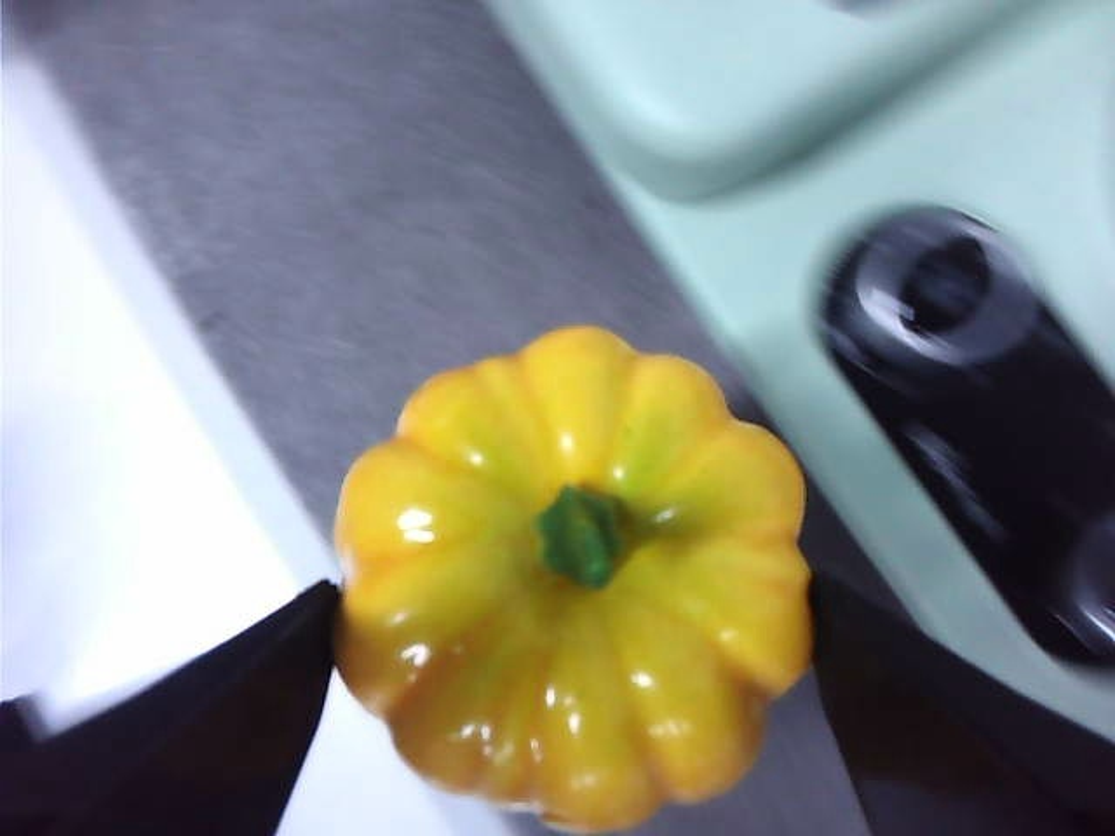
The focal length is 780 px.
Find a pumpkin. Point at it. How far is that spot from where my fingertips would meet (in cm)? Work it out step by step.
Where the fingertips would meet: at (577, 604), depth ≈ 12.3 cm
Pumpkin: at (575, 566), depth ≈ 10.2 cm
Ahead = object depth - fingertip depth = 10.2 - 12.3 = -2.1 cm
Right of the fingertips ≈ 0.0 cm
Down from the fingertips ≈ -1.0 cm
Distance = √(ahead² + right² + down²) = √((-2.1)² + 0.0² + (-1.0)²) = 2.3 cm
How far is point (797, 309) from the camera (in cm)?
19.9
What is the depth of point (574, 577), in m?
0.10
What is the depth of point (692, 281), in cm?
20.5
